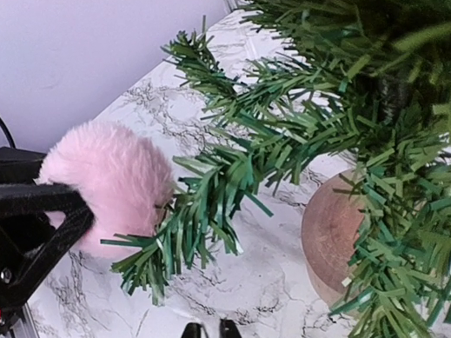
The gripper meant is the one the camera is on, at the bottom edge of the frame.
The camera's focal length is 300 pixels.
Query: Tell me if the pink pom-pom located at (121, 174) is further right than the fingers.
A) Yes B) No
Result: B
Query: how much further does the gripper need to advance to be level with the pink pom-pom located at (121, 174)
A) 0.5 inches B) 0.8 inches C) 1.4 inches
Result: C
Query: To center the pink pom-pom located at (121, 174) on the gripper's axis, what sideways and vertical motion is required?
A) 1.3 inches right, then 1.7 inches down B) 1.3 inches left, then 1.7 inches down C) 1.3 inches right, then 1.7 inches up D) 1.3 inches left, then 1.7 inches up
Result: D
